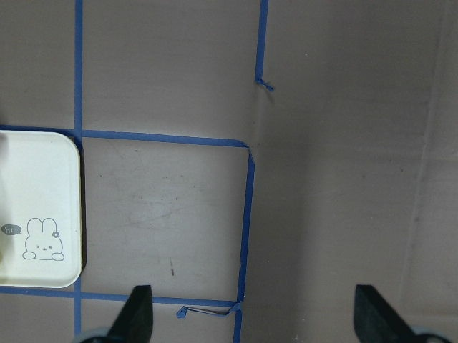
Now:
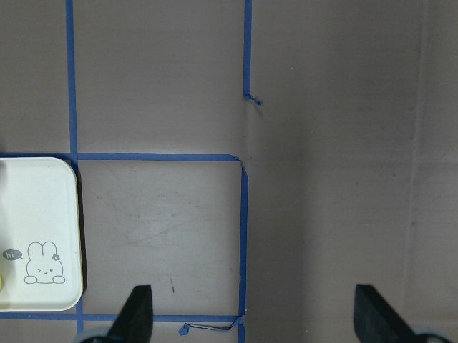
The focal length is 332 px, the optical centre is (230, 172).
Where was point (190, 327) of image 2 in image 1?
[188, 310]
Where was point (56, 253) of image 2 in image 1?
[56, 230]
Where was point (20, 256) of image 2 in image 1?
[19, 232]
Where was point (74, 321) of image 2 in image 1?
[72, 299]
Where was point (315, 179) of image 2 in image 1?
[322, 170]
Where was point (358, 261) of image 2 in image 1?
[359, 254]
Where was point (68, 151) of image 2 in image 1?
[72, 127]
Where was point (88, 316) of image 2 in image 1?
[86, 295]
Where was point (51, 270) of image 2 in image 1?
[50, 247]
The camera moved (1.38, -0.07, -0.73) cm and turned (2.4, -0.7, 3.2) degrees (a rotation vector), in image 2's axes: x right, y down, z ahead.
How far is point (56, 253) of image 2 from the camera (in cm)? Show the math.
Same point in image 1: (56, 230)
Lens distortion: small
Corrected for the turn = (56, 230) rotated by (-2.4, 0.7, -3.2) degrees = (64, 254)
Parallax in x = 64 − 56 = 8 px, too small to triangulate
Depth by eye ≈ 47.7 cm
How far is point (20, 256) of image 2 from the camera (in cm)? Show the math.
Same point in image 1: (19, 232)
Lens distortion: small
Corrected for the turn = (19, 232) rotated by (-2.4, 0.7, -3.2) degrees = (27, 258)
Parallax in x = 27 − 20 = 7 px, too small to triangulate
Depth by eye ≈ 47.8 cm
